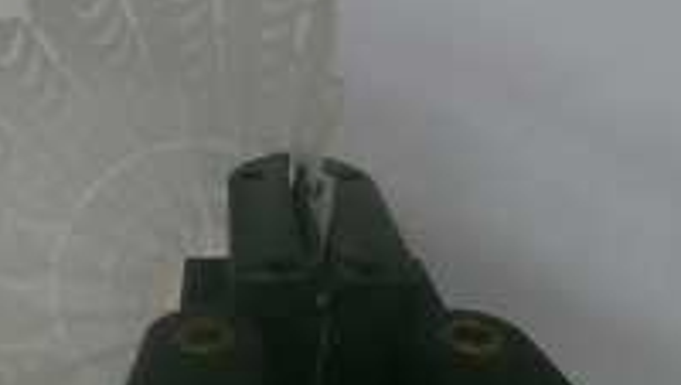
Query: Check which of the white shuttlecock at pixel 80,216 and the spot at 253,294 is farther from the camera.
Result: white shuttlecock at pixel 80,216
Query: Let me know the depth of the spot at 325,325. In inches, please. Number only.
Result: 3.2
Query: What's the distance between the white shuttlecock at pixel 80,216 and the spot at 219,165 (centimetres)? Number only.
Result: 3.3
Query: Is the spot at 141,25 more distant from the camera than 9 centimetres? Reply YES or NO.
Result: YES
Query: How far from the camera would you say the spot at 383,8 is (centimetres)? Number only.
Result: 18.5
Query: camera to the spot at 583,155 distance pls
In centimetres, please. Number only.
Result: 18.2
